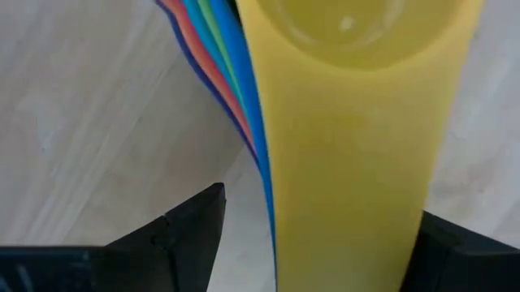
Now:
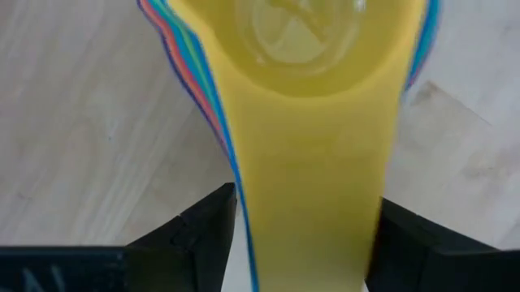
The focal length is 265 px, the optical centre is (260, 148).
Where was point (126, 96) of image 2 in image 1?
[64, 102]
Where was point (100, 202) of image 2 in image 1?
[32, 219]
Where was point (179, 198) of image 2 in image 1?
[125, 215]
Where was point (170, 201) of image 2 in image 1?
[113, 218]
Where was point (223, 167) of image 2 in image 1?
[174, 181]
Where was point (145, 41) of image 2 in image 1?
[86, 41]
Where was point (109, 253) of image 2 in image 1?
on the gripper
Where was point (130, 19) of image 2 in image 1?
[69, 16]
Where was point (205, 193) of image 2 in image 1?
[153, 210]
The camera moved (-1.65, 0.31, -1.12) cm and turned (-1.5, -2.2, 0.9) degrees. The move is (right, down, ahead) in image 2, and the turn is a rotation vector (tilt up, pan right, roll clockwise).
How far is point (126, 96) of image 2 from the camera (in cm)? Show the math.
Match in image 1: (64, 102)
Lens distortion: small
Corrected for the turn = (64, 102) rotated by (1.5, 2.2, -0.9) degrees = (78, 99)
Disparity in x = 78 - 126 = -48 px
Pixels from centre = 78 - 260 = -182 px
Depth = (focal length * move right - pixels from centre * move ahead) / disparity = (265 * (-1.65) - (-182) * (-1.12)) / (-48) = (-437.25 - 203.84) / (-48) = -641.09 / (-48) = 13.4 cm
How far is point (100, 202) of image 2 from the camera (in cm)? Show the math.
Match in image 1: (32, 219)
Lens distortion: small
Corrected for the turn = (32, 219) rotated by (1.5, 2.2, -0.9) degrees = (52, 213)
Disparity in x = 52 - 100 = -48 px
Pixels from centre = 52 - 260 = -208 px
Depth = (focal length * move right - pixels from centre * move ahead) / disparity = (265 * (-1.65) - (-208) * (-1.12)) / (-48) = (-437.25 - 232.96) / (-48) = -670.21 / (-48) = 14.0 cm
